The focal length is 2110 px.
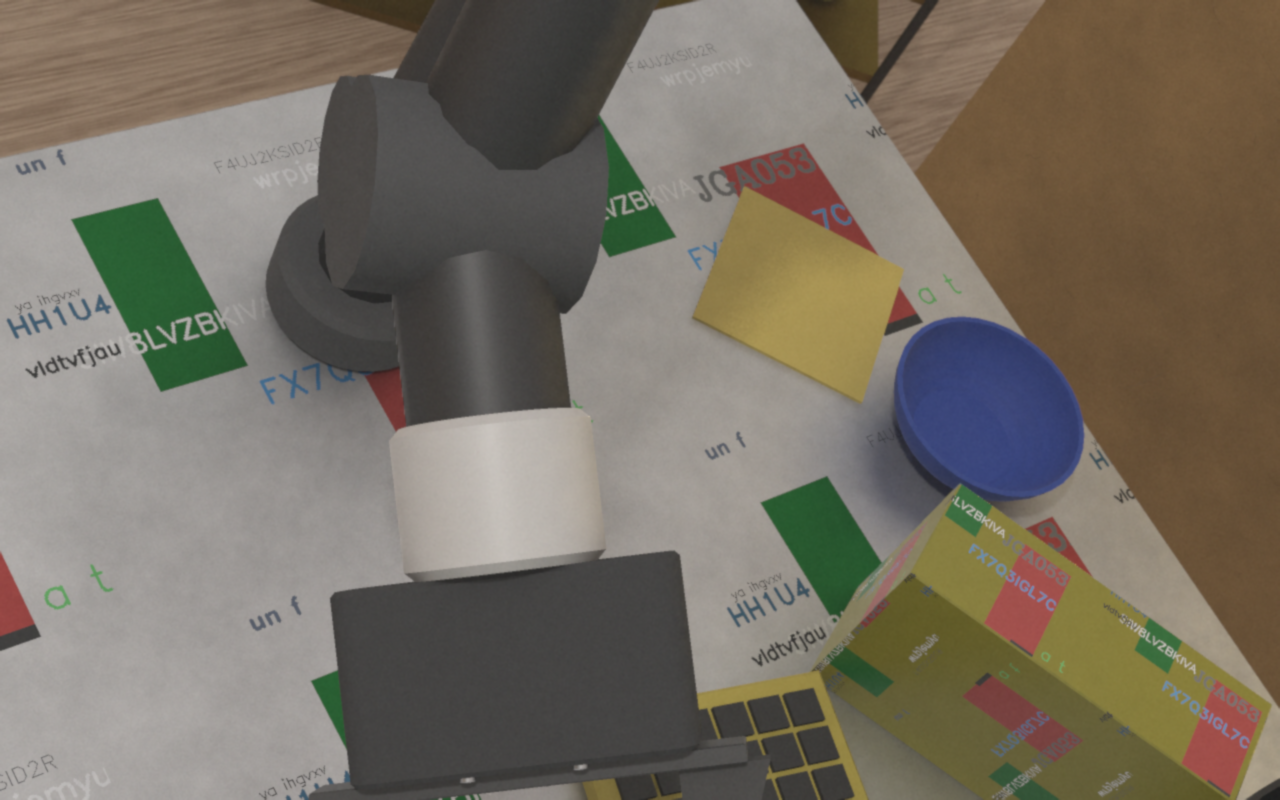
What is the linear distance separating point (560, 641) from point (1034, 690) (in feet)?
1.208

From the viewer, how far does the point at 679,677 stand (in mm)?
624

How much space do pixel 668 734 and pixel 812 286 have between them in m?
0.541

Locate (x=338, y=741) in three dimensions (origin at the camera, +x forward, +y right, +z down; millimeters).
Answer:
(900, -129, 146)

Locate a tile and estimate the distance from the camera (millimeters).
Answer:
[800, 295], 1125 millimeters

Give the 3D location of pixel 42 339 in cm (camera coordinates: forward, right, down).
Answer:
(95.0, -26.9, -2.7)

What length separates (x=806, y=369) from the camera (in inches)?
43.27

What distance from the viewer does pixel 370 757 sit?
0.626 meters

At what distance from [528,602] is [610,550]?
0.375 meters

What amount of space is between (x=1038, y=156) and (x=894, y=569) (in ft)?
2.216

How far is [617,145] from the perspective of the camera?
1.137 m

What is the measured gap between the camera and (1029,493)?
1063mm

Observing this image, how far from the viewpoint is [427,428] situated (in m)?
0.625

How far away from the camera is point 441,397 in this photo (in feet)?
2.061

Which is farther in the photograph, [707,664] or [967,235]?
[967,235]

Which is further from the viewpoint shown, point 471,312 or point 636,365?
point 636,365

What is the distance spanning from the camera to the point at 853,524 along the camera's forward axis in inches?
41.73

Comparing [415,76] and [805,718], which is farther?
[805,718]
